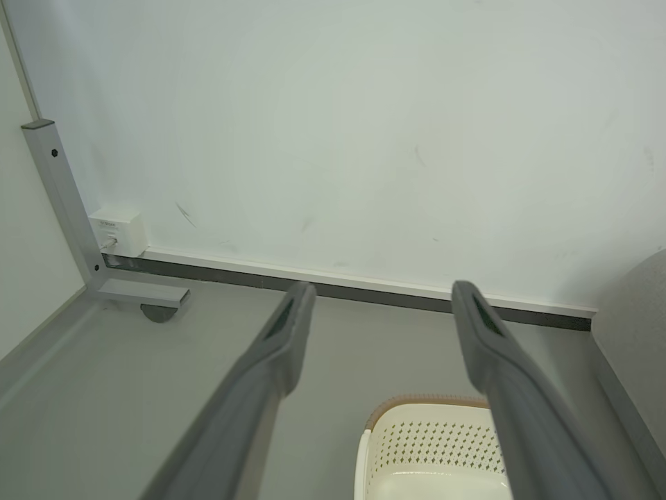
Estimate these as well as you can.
Seen from the camera, of the basket at (x=433, y=451) and point (x=325, y=254) the further one is point (x=325, y=254).
Between point (x=78, y=323) and point (x=242, y=51), the one lying at greater depth is point (x=78, y=323).
The 3D distance between point (x=601, y=387) and the basket at (x=433, y=451) comes to forty-four centimetres.
Seen from the camera, point (x=601, y=387) lies at a depth of sixty-four centimetres.
From the viewpoint of this photo, point (x=617, y=454) is fifty-two centimetres away.
Seen from the camera, point (x=327, y=110) lies at a depth of sixty-two centimetres.
The vector from point (x=325, y=254) to point (x=327, y=110) has a length of thirty-one centimetres.
The range from the camera to point (x=438, y=353) is seventy-one centimetres.
